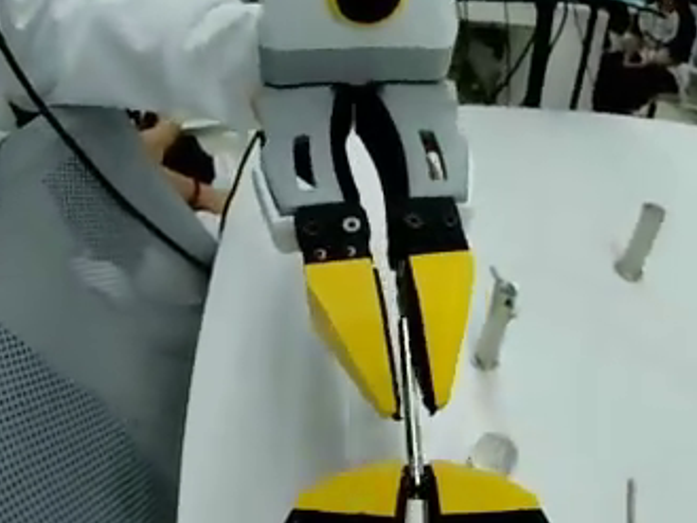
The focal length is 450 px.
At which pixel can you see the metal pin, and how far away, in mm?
(490,449), 156 mm

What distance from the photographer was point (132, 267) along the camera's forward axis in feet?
0.933

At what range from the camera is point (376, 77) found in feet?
0.550

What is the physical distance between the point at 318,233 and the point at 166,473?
21.0cm

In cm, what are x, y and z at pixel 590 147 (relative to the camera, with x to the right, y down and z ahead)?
(29.9, -14.6, 49.3)

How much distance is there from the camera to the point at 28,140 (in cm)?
22.3

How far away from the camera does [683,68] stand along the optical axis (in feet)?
5.403

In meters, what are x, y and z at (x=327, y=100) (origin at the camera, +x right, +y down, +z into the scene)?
(-0.009, -0.062, 0.167)

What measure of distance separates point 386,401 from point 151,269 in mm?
239

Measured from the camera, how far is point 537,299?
302mm

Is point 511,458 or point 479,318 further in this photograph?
point 479,318

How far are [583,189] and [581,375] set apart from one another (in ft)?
0.791

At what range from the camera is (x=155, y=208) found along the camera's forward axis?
31.1cm

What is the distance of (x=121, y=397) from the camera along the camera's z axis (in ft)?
0.803

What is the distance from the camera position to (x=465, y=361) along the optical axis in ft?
0.873

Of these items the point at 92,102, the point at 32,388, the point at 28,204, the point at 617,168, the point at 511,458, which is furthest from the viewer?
the point at 617,168

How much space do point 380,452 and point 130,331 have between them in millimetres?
176

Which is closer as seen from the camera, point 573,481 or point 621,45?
point 573,481

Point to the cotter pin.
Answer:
(412,430)
